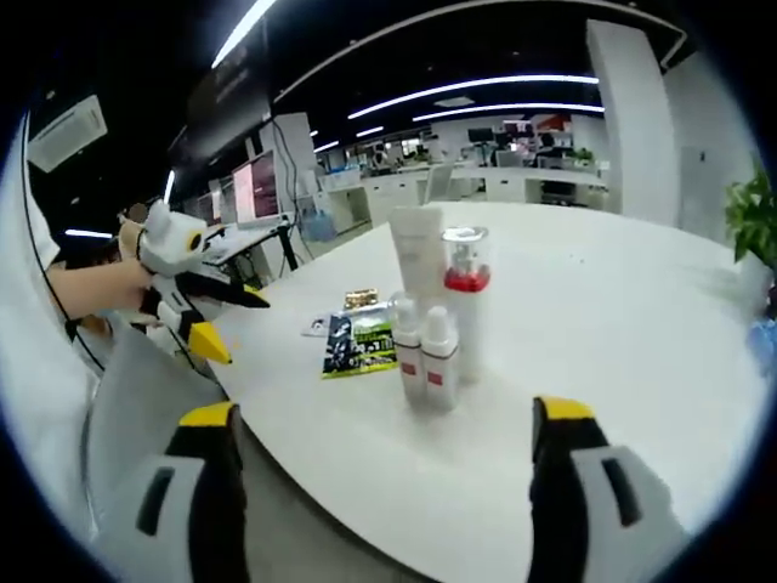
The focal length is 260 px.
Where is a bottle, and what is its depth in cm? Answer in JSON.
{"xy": [438, 333], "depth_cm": 19.8}
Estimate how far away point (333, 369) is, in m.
0.33
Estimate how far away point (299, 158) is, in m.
3.97
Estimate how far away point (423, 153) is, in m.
4.88
